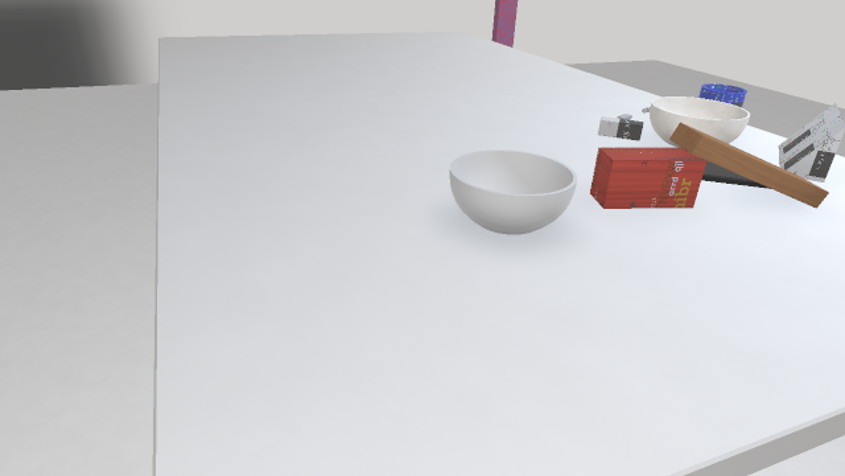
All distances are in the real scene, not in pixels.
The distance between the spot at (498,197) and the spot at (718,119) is 53 cm.
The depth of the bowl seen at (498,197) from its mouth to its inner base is 5 cm.
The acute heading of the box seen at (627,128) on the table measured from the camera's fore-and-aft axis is 69 deg.
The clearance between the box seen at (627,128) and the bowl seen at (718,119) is 1 cm.
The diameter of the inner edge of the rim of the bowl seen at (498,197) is 12 cm.
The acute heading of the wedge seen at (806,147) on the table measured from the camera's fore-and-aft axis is 28 deg.
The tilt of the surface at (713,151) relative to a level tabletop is 90 deg.
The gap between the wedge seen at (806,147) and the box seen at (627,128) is 18 cm.
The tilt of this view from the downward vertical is 62 deg.
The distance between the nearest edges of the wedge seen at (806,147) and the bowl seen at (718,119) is 6 cm.
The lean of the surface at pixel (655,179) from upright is 0 deg.
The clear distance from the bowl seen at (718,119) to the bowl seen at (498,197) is 29 cm.
